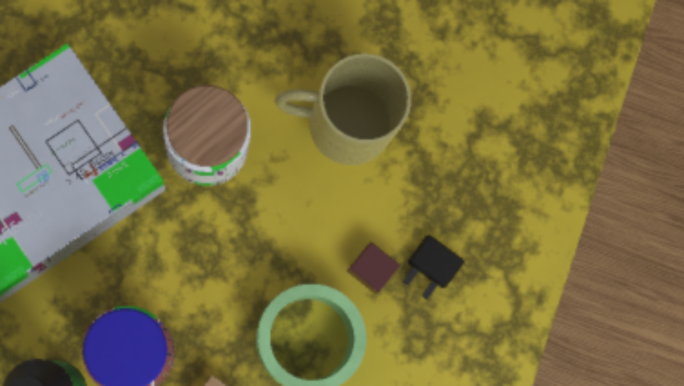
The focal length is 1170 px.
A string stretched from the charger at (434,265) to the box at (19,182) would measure 39.0 cm.
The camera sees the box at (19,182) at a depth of 102.6 cm.
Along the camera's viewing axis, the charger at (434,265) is 110.3 cm out.
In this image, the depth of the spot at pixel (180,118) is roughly 101.1 cm.
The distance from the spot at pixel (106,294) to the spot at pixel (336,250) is 22.1 cm.
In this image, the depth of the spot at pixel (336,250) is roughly 111.0 cm.
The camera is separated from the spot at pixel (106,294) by 107.9 cm.
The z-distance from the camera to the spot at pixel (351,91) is 113.2 cm.
